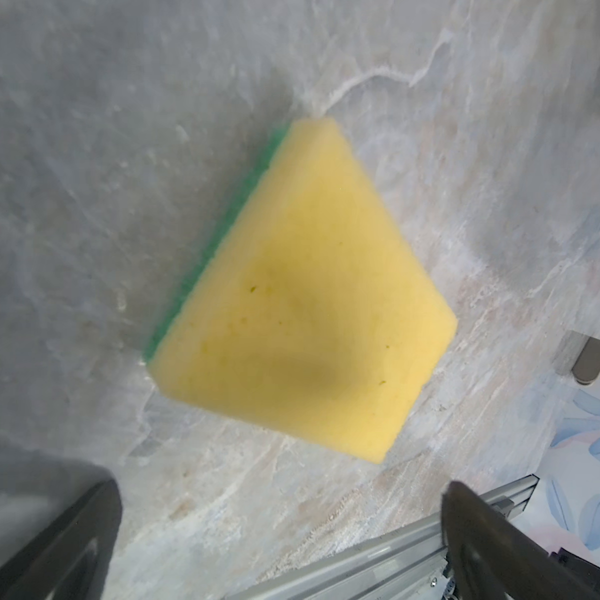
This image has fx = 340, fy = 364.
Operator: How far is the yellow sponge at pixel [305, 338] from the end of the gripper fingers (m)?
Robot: 0.044 m
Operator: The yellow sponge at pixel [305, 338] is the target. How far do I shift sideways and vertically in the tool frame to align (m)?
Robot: 0.008 m to the right and 0.039 m up
